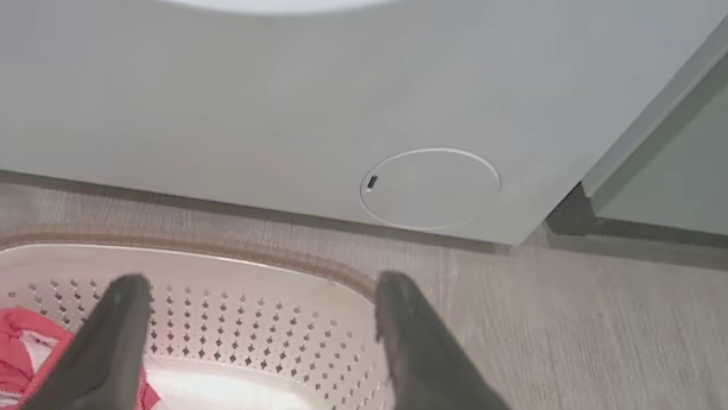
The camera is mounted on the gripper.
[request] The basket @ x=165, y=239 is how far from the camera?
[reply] 0.347 m.
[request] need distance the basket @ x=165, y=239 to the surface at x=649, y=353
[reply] 0.456 m.
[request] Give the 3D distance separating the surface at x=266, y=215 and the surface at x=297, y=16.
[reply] 0.238 m.
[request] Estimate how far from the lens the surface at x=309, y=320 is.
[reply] 0.390 m.
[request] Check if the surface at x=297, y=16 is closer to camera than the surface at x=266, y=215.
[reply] Yes.
